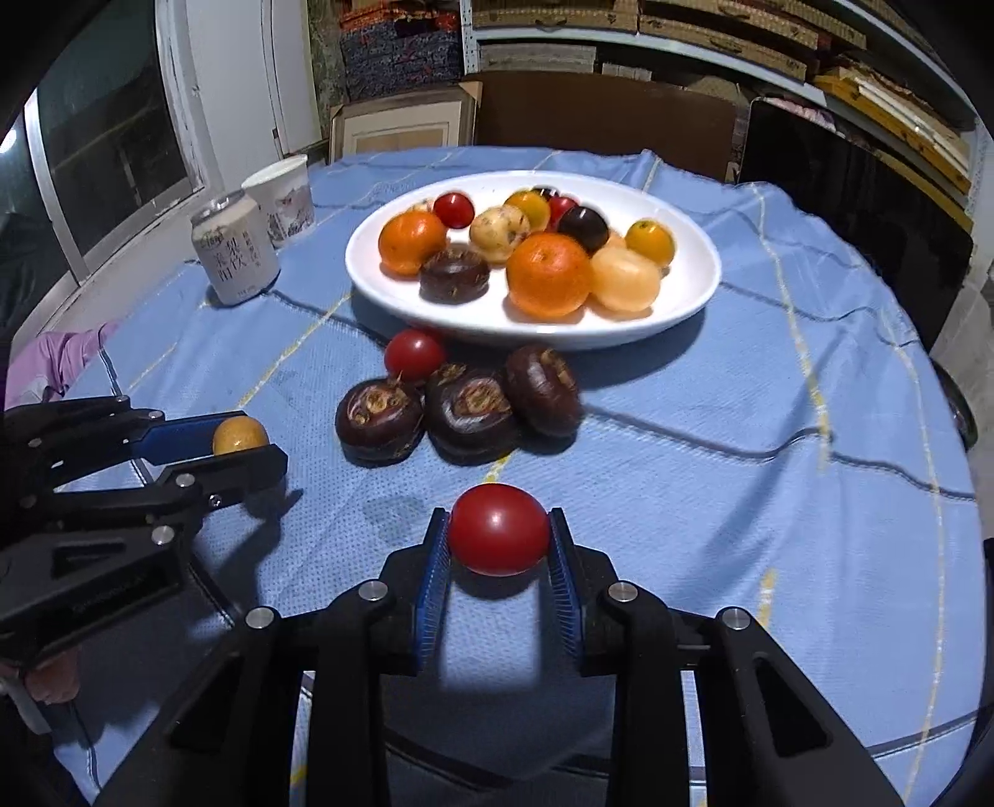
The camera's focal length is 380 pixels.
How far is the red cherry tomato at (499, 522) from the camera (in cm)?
11.7
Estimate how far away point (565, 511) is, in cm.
15.0
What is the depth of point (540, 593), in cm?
13.1
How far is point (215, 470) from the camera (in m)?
0.105
